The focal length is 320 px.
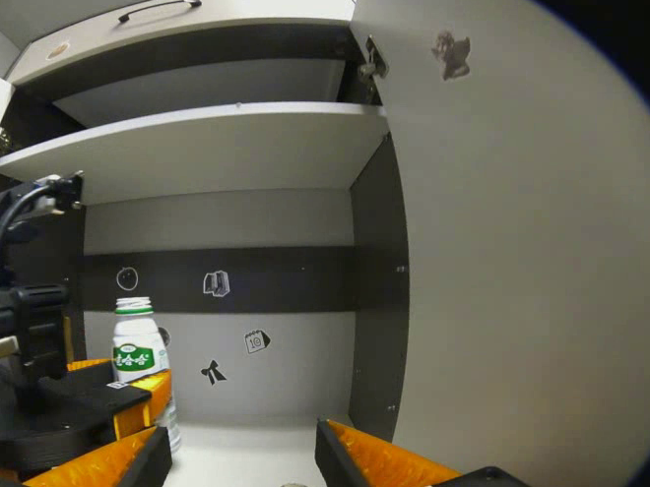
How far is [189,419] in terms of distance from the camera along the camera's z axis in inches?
15.60

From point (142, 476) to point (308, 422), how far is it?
1.407ft

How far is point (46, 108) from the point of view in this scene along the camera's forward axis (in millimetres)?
321

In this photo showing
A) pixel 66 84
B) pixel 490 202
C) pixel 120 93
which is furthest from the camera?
pixel 120 93

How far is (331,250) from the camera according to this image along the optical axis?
0.502 meters

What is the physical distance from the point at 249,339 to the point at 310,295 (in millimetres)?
125

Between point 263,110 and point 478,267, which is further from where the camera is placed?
point 263,110

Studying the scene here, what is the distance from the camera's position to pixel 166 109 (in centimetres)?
47.6

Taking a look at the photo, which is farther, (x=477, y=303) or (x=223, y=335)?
(x=223, y=335)

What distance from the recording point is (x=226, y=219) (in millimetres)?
489

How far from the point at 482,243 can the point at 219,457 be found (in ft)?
1.310

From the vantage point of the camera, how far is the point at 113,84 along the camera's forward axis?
349mm

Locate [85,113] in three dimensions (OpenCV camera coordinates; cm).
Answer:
(-40.3, -29.9, 40.6)

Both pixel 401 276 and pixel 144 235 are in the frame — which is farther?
pixel 144 235

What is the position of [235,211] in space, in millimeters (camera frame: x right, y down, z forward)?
(-142, -62, 494)

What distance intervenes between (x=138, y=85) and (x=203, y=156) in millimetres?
208

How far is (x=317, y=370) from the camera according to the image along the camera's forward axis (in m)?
0.468

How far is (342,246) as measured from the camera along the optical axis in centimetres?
50.6

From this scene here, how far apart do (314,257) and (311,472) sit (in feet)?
1.161

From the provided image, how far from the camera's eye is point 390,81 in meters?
0.254

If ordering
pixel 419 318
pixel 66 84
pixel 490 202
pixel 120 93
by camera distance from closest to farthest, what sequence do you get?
pixel 490 202 → pixel 419 318 → pixel 66 84 → pixel 120 93

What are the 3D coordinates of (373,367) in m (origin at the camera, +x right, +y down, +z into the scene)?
(0.070, 0.174, 0.371)

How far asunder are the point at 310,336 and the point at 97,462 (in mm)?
420
